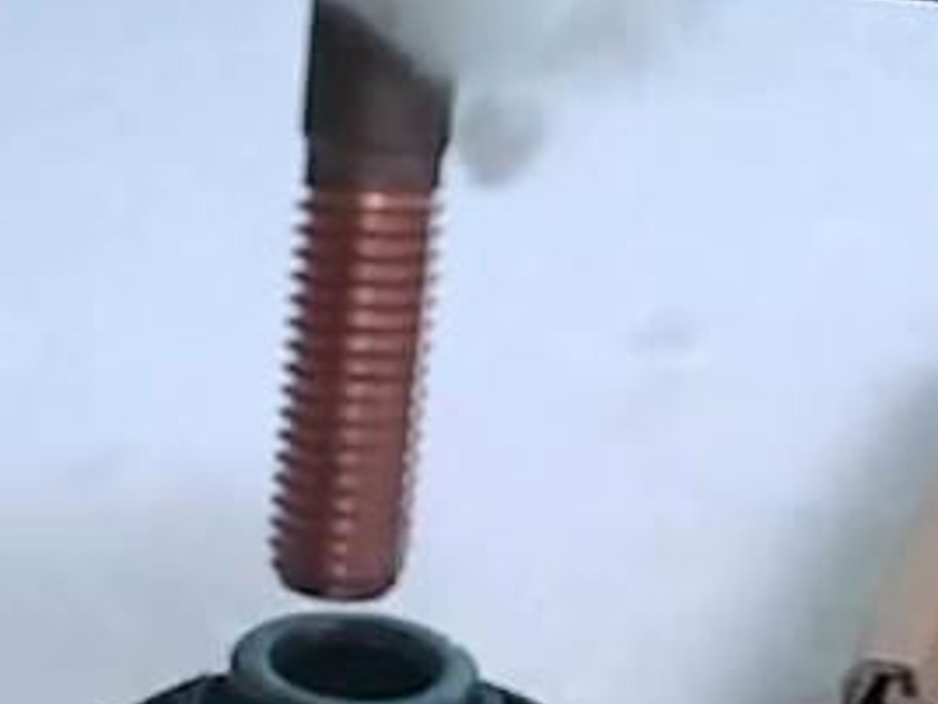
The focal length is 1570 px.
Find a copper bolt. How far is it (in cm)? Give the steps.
Position in the image: (379, 124)
Edge pixels: (340, 601), (382, 42)
Apparent size = sqrt((382 - 340)**2 + (601 - 42)**2) = 561 px
True size ~ 3.5 cm
Depth = focal length * true size / apparent size = 1570 * 3.5 / 561 = 9.8 cm
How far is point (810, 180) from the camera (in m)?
0.364
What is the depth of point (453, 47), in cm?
8.9
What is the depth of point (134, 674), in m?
0.234
